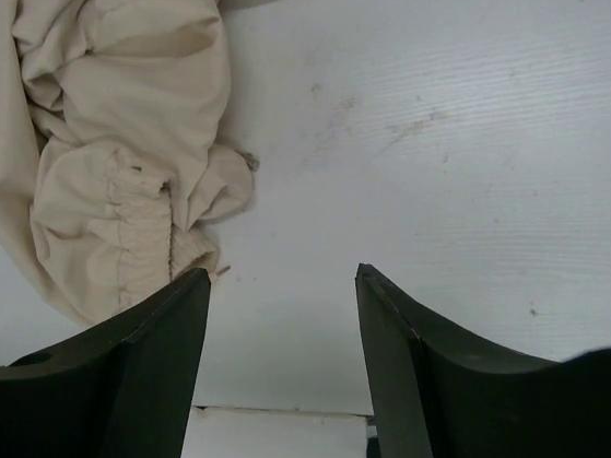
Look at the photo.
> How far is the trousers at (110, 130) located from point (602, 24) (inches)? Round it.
About 14 inches.
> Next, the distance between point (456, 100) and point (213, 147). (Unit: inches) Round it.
About 7 inches.
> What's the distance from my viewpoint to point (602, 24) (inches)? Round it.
About 12 inches.
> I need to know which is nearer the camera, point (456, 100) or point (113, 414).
Point (113, 414).
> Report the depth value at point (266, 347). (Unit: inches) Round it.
About 15 inches.
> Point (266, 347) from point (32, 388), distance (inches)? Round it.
About 13 inches.
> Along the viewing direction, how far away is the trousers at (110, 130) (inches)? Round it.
About 13 inches.
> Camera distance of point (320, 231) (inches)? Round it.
About 14 inches.
